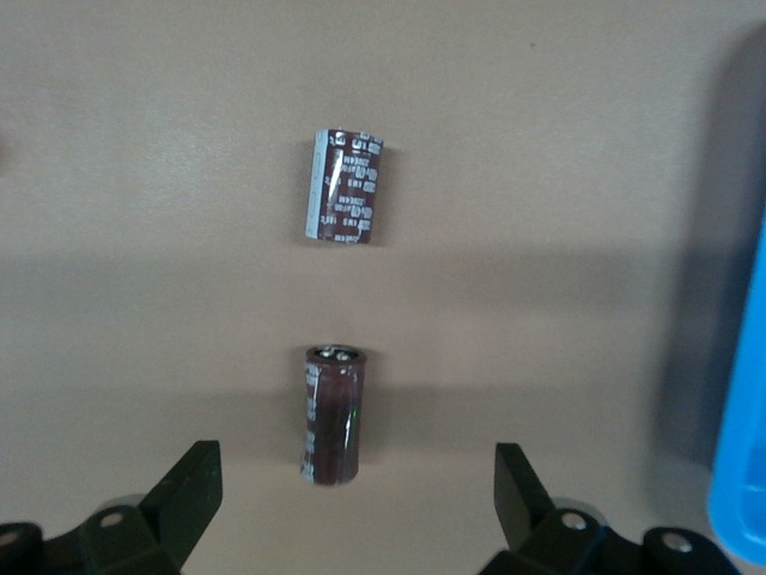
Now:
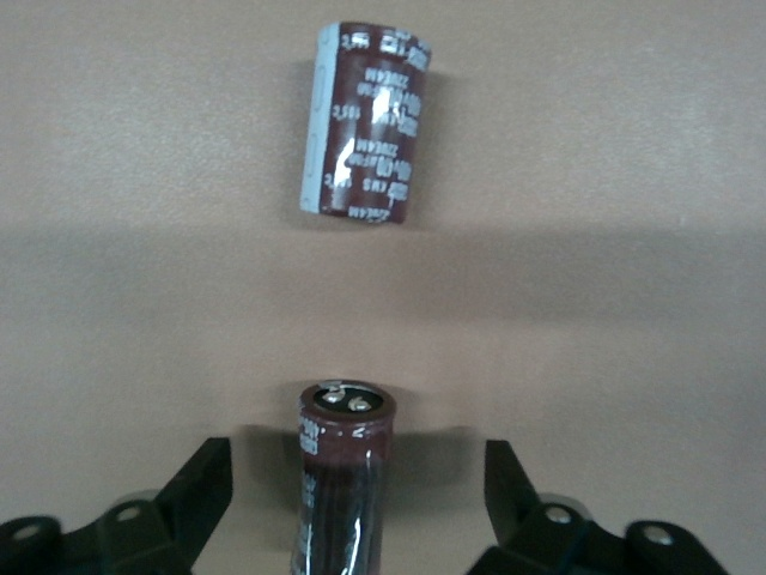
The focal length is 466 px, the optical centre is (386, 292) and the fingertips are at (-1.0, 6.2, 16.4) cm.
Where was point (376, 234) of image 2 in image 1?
[352, 249]
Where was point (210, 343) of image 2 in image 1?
[244, 321]
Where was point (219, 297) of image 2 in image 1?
[251, 291]
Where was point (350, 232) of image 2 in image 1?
[336, 248]
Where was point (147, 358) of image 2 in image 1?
[202, 331]
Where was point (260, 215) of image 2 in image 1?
[278, 237]
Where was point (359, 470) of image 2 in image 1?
[344, 397]
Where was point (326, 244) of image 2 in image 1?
[321, 256]
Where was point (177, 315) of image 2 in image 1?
[223, 303]
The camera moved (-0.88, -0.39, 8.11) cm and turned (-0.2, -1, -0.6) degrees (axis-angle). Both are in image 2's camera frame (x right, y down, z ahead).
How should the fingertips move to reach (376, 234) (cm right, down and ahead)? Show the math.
Match in image 1: (352, 249)
Lens distortion: small
With the camera's turn undone = (352, 249) rotated by (0.2, 1, 0.6) degrees = (361, 247)
Parallax in x = 361 − 376 = -15 px
Pixels from centre = 361 − 386 = -25 px
Depth = (focal length × move right − pixels from centre × move ahead) ÷ parallax = (466 × (-0.88) − (-25) × 8.11) ÷ (-15) = (-410.08 − (-202.75)) ÷ (-15) = -207.33 ÷ (-15) = 13.8 cm
Right of the camera = (x − centre x) × depth ÷ focal length = (376 − 386) × 13.8 ÷ 466 = -0.3 cm
Down from the camera = (y − centre y) × depth ÷ focal length = (234 − 292) × 13.8 ÷ 466 = -1.7 cm
From the fingertips = (right, down, depth) − fingertips = (-0.3, -1.7, 13.8) − (-1.0, 6.2, 16.4) = (0.7, -7.9, -2.6) cm
If I closed now, would that point be between the fingertips? no
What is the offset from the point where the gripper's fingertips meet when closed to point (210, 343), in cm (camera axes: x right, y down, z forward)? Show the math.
Match in image 1: (244, 321)
Lens distortion: small
With the camera's turn undone = (244, 321) rotated by (0.2, 1, 0.6) degrees = (253, 318)
Parallax in x = 253 − 210 = 43 px
Pixels from centre = 253 − 386 = -133 px
Depth = (focal length × move right − pixels from centre × move ahead) ÷ parallax = (466 × (-0.88) − (-133) × 8.11) ÷ 43 = (-410.08 − (-1078.63)) ÷ 43 = 668.55 ÷ 43 = 15.5 cm
Right of the camera = (x − centre x) × depth ÷ focal length = (210 − 386) × 15.5 ÷ 466 = -5.9 cm
Down from the camera = (y − centre y) × depth ÷ focal length = (343 − 292) × 15.5 ÷ 466 = 1.7 cm
From the fingertips = (right, down, depth) − fingertips = (-5.9, 1.7, 15.5) − (-1.0, 6.2, 16.4) = (-4.9, -4.5, -0.9) cm
If I closed now, would that point be between the fingertips? no
